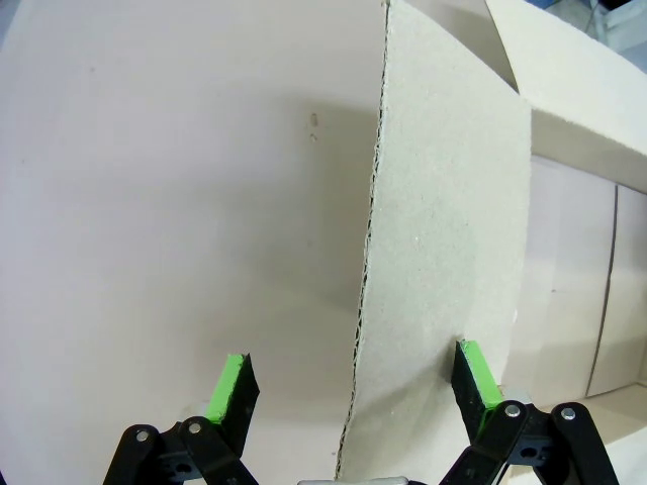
So which is further, the point at x=570, y=69 or the point at x=570, y=407?
the point at x=570, y=69
From the camera, how far is the point at x=290, y=30? No need to be exact.
approx. 10in
Give the depth of the point at x=298, y=386 relative to the camera. No need to be exact.
approx. 11in
